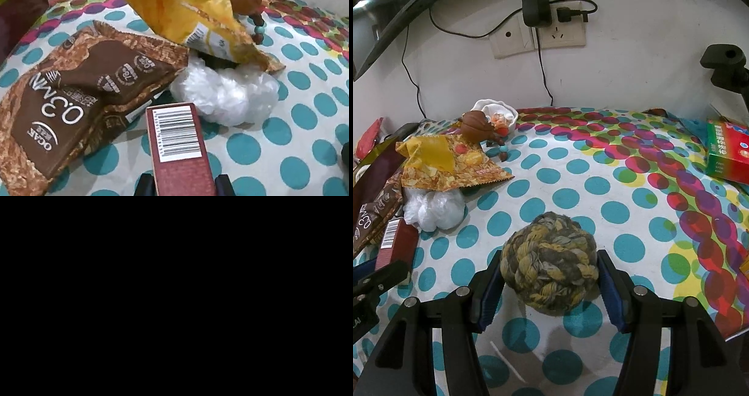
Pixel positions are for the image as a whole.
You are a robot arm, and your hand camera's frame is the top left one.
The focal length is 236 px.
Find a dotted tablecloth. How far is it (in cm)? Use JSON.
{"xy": [283, 144], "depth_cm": 15.6}
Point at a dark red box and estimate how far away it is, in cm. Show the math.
Location: (182, 159)
Endpoints: (152, 164), (207, 156)
Apparent span = sqrt((207 - 152)^2 + (164 - 156)^2) = 56 px
Real span ≈ 2.7 cm
Depth = focal length * real span / apparent span = 236 * 2.7 / 56 = 11.4 cm
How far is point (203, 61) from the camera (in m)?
0.15
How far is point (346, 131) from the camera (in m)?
0.17
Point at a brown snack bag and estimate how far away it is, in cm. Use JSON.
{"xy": [81, 106], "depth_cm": 11.8}
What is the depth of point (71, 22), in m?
0.23
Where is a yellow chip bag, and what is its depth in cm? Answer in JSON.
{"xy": [199, 14], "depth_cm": 14.0}
